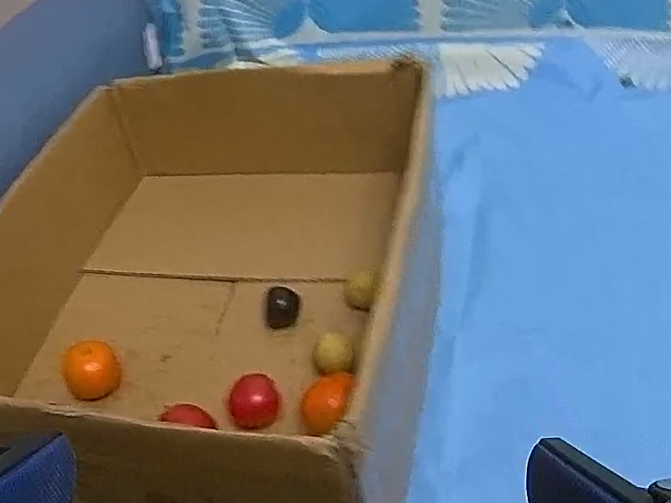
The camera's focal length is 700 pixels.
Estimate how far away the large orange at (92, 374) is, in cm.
44.7
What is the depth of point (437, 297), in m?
0.479
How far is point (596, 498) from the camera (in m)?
0.102
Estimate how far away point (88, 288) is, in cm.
52.7
